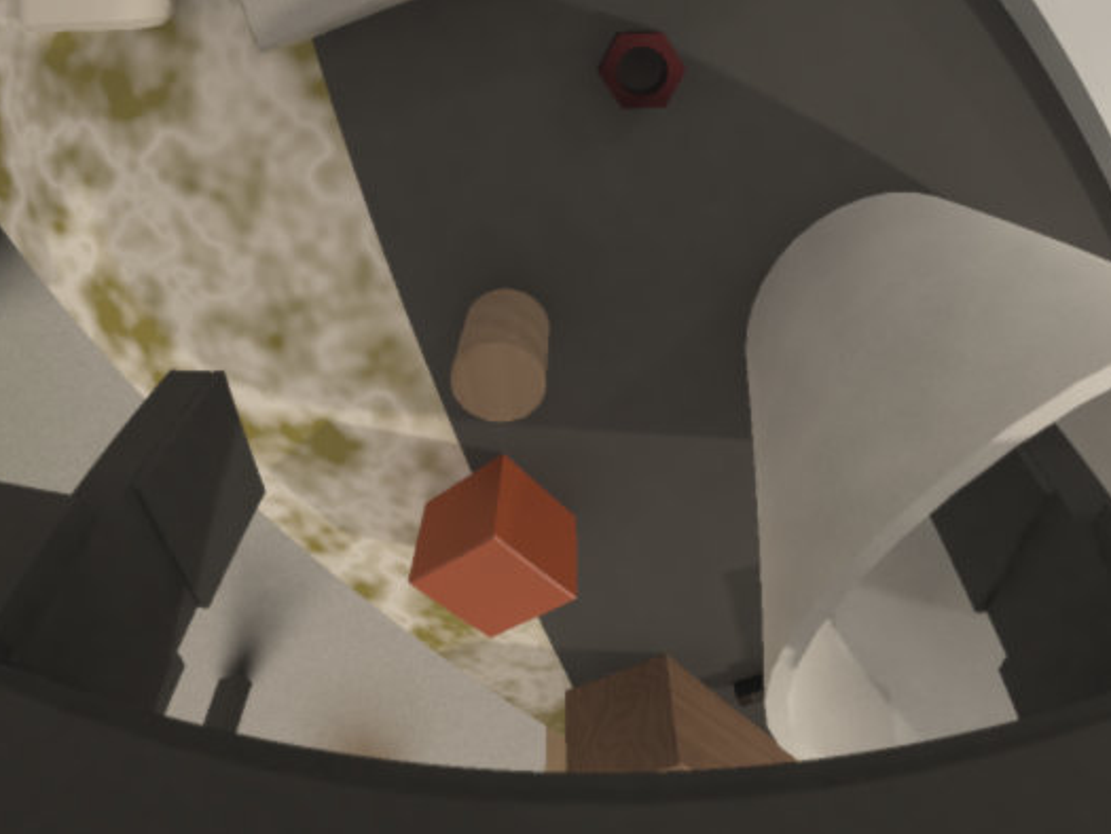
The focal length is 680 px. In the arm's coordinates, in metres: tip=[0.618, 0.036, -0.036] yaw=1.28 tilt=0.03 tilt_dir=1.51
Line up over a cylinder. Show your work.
Cylinder: at (502, 356)
Spot straight below the gripper: (586, 294)
Error right in the image ≈ -0.016 m
Error up in the image ≈ 0.000 m
Image right, in the arm's axes = (cos(yaw), sin(yaw)) = (cos(1.28), sin(1.28)) = (0.287, 0.958)
Image up, in the arm's axes = (-sin(yaw), cos(yaw)) = (-0.958, 0.287)
Move = error right × image right + error up × image up = -0.016 × (0.287, 0.958) + 0.000 × (-0.958, 0.287) = (-0.005, -0.015) m
New position = tip + move = (0.618, 0.036) + (-0.005, -0.015) = (0.613, 0.021) m
Length of the move = √((-0.005)² + (-0.015)²) = 0.016 m
Lined up to begin with (within 0.02 m)? 0.016 < 0.02, so yes
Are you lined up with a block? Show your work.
Block: at (496, 549)
Spot straight below the gripper: (586, 294)
Error right in the image ≈ -0.019 m
Error up in the image ≈ -0.044 m
Image right, in the arm's axes = (cos(yaw), sin(yaw)) = (cos(1.28), sin(1.28)) = (0.287, 0.958)
Image up, in the arm's axes = (-sin(yaw), cos(yaw)) = (-0.958, 0.287)
Move = error right × image right + error up × image up = -0.019 × (0.287, 0.958) + (-0.044) × (-0.958, 0.287) = (0.037, -0.031) m
New position = tip + move = (0.618, 0.036) + (0.037, -0.031) = (0.655, 0.005) m
Length of the move = √(0.037² + (-0.031)²) = 0.048 m
Lined up (within 0.02 m)? 0.048 ≥ 0.02, so no
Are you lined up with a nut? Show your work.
Nut: at (652, 92)
Spot straight below the gripper: (586, 294)
Error right in the image ≈ 0.010 m
Error up in the image ≈ 0.042 m
Image right, in the arm's axes = (cos(yaw), sin(yaw)) = (cos(1.28), sin(1.28)) = (0.287, 0.958)
Image up, in the arm's axes = (-sin(yaw), cos(yaw)) = (-0.958, 0.287)
Move = error right × image right + error up × image up = 0.010 × (0.287, 0.958) + 0.042 × (-0.958, 0.287) = (-0.037, 0.022) m
New position = tip + move = (0.618, 0.036) + (-0.037, 0.022) = (0.581, 0.058) m
Length of the move = √((-0.037)² + 0.022²) = 0.043 m
Lined up (within 0.02 m)? 0.043 ≥ 0.02, so no
